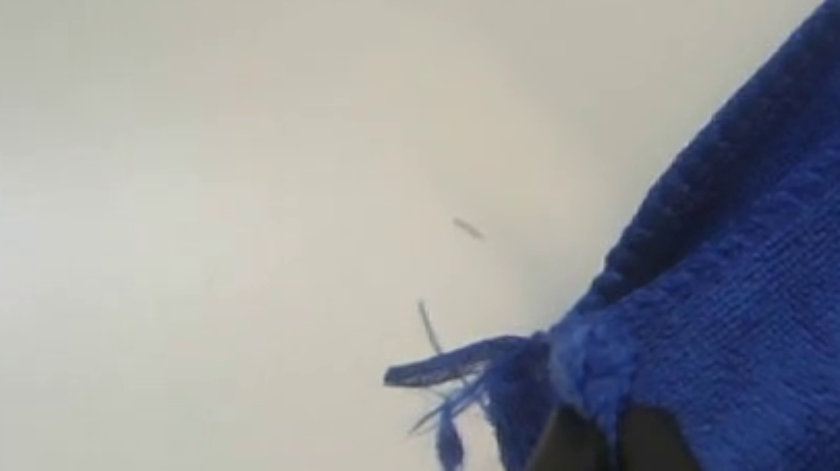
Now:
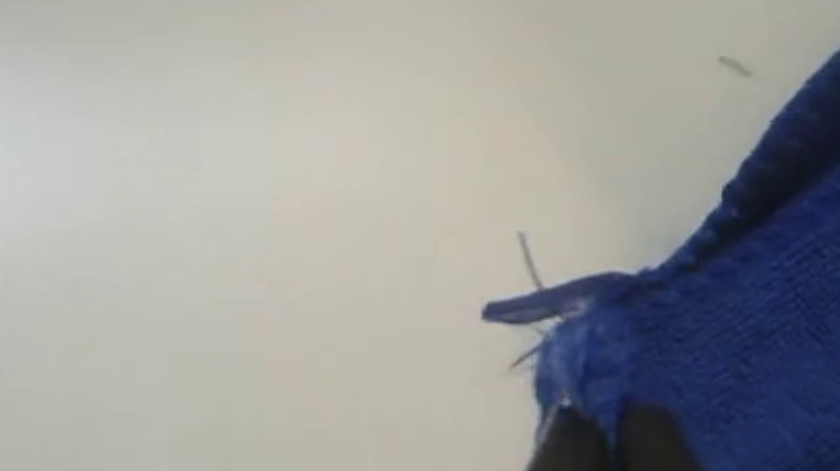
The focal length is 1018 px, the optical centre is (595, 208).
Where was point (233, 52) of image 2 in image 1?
[20, 199]
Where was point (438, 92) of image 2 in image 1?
[202, 240]
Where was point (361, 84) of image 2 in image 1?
[135, 231]
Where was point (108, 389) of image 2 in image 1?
out of view
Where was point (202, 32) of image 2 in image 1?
out of view
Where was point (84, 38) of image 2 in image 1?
out of view
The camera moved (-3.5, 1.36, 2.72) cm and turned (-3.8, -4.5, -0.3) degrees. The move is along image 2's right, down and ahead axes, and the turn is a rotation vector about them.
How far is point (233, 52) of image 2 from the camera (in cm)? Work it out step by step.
Match in image 1: (20, 199)
Lens distortion: small
Corrected for the turn = (20, 199) rotated by (3.8, 4.5, 0.3) degrees = (120, 130)
Disparity in x = 120 - 233 = -113 px
Pixels from centre = 120 - 595 = -475 px
Depth = (focal length * move right - pixels from centre * move ahead) / disparity = (1018 * (-3.5) - (-475) * 2.72) / (-113) = (-3563 - (-1292)) / (-113) = -2271 / (-113) = 20.1 cm
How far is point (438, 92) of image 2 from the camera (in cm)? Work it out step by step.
Match in image 1: (202, 240)
Lens distortion: small
Corrected for the turn = (202, 240) rotated by (3.8, 4.5, 0.3) degrees = (291, 171)
Disparity in x = 291 - 438 = -147 px
Pixels from centre = 291 - 595 = -304 px
Depth = (focal length * move right - pixels from centre * move ahead) / disparity = (1018 * (-3.5) - (-304) * 2.72) / (-147) = (-3563 - (-826.88)) / (-147) = -2736.12 / (-147) = 18.6 cm
